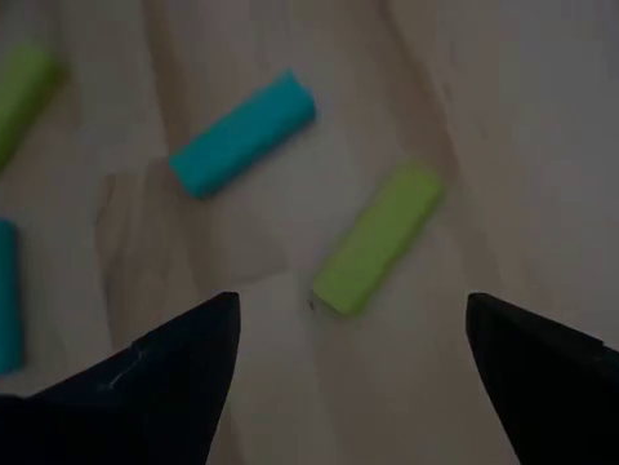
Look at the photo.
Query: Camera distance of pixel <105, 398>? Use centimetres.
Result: 5.6 centimetres
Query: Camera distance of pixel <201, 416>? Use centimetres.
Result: 8.0 centimetres
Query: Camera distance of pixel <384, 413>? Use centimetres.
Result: 18.1 centimetres
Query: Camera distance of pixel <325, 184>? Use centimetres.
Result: 21.1 centimetres
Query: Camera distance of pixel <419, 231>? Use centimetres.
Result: 19.9 centimetres
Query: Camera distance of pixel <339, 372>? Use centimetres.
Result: 18.8 centimetres
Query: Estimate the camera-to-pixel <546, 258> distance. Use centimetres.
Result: 19.0 centimetres
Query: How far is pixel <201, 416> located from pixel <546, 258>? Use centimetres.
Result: 17.2 centimetres
